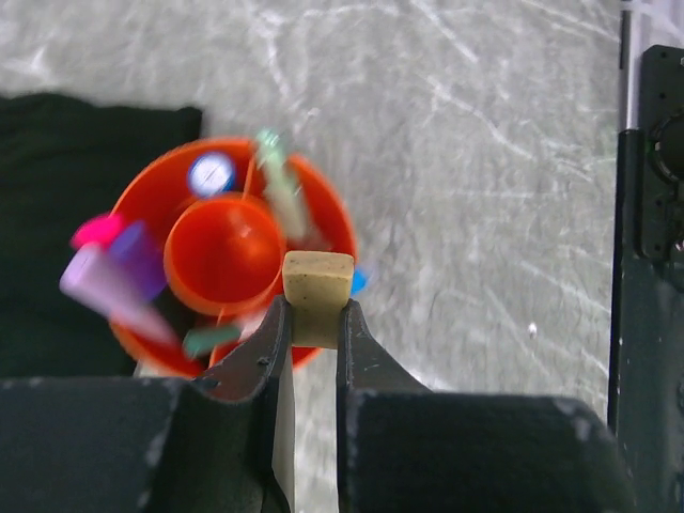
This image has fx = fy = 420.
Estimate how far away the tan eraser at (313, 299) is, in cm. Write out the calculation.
Real size ≈ 1.9 cm
Endpoints: (285, 297), (347, 302)
Size in pixels = √((347 - 285)² + (302 - 297)²) = 62 px
Distance = focal length × real size / size in pixels = 420 × 1.9 / 62 = 12.9 cm
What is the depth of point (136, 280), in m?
0.22
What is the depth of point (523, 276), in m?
0.36
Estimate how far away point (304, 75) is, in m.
0.36
